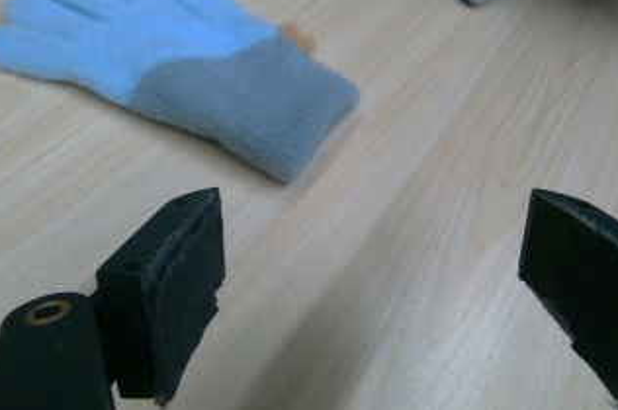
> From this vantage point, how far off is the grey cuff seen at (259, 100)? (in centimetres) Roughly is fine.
15 cm
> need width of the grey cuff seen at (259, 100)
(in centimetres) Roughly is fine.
6 cm
